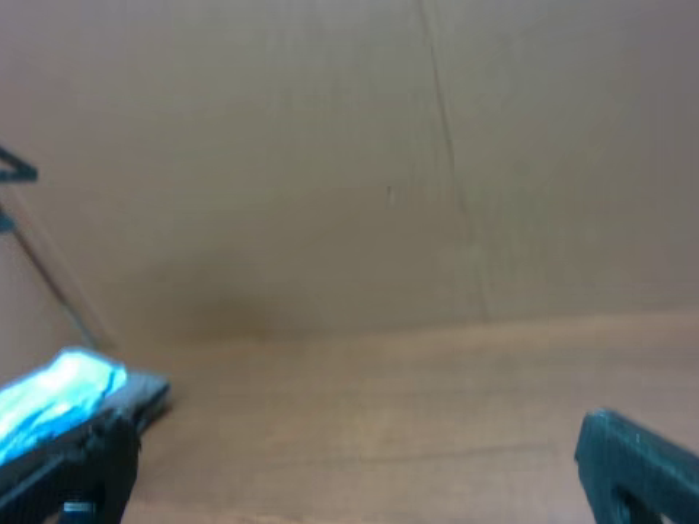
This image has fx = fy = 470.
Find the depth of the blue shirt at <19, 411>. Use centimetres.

about 69.6 cm

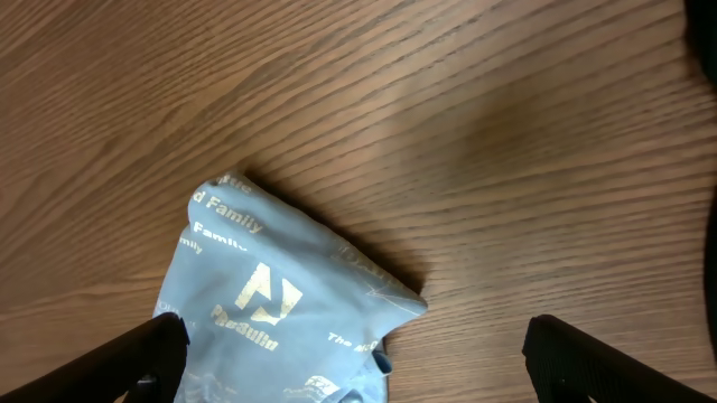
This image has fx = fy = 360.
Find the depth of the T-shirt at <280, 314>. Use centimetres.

about 25.2 cm

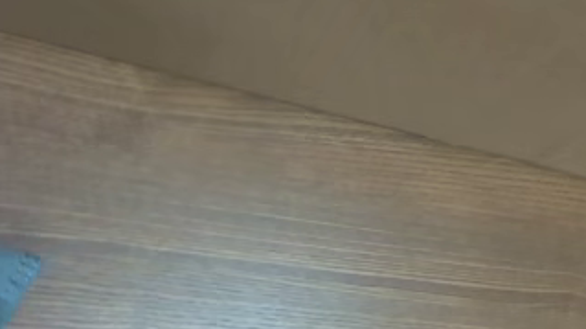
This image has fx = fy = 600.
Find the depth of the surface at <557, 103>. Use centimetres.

about 54.8 cm

